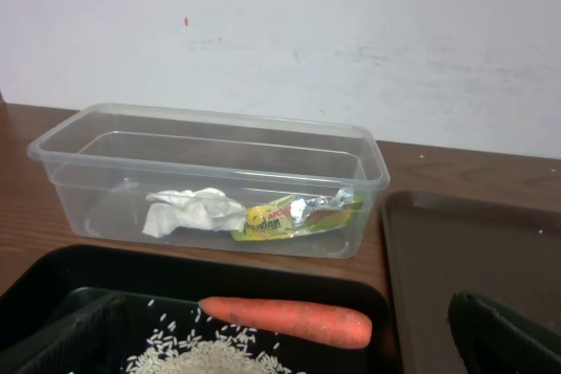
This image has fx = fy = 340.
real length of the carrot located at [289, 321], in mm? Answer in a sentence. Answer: Lengthwise, the carrot located at [289, 321] comes in at around 139 mm.
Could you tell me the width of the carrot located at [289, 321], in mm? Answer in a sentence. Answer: For the carrot located at [289, 321], the width is 25 mm.
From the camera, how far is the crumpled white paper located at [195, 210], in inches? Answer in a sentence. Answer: The camera sees the crumpled white paper located at [195, 210] at a depth of 12.5 in.
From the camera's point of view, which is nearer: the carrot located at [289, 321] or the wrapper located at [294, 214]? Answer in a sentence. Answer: The carrot located at [289, 321] and the wrapper located at [294, 214] differ in depth, and the closer of them is the carrot.
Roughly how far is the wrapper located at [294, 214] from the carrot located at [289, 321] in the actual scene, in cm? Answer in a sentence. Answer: The Euclidean distance from the wrapper located at [294, 214] to the carrot located at [289, 321] measures 9.5 cm.
